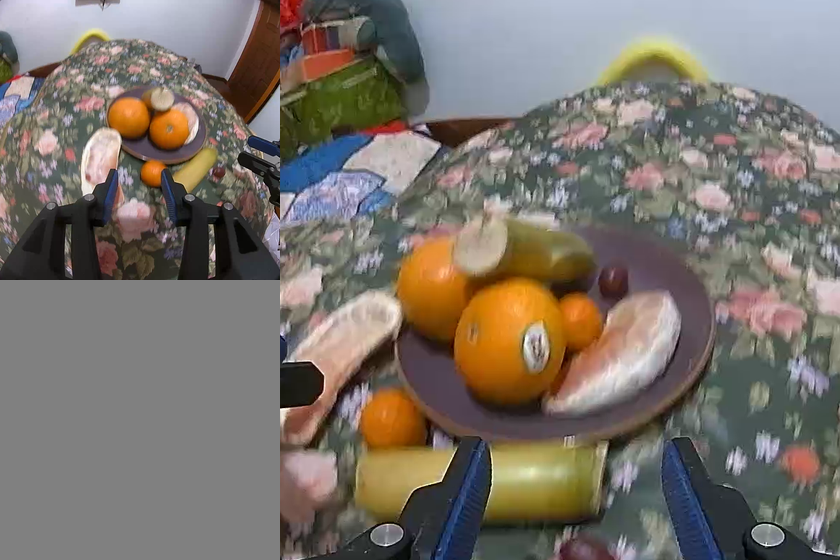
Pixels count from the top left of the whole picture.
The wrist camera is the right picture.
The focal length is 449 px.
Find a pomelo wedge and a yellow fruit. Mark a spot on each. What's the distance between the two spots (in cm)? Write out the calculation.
Pomelo wedge: at (623, 355), depth: about 22.9 cm
Yellow fruit: at (529, 481), depth: about 17.3 cm
Offset across the image: about 6.5 cm
Depth offset = 22.9 - 17.3 = 5.6 cm
Straight-line distance = sqrt(offset across the image^2 + depth offset^2) = sqrt(6.5^2 + 5.6^2) = 8.6 cm
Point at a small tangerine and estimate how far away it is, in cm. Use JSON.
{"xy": [392, 417], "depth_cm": 20.5}
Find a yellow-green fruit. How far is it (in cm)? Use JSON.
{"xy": [547, 253], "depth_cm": 24.6}
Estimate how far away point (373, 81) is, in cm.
135.1
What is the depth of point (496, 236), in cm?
21.4
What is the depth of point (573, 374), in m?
0.23
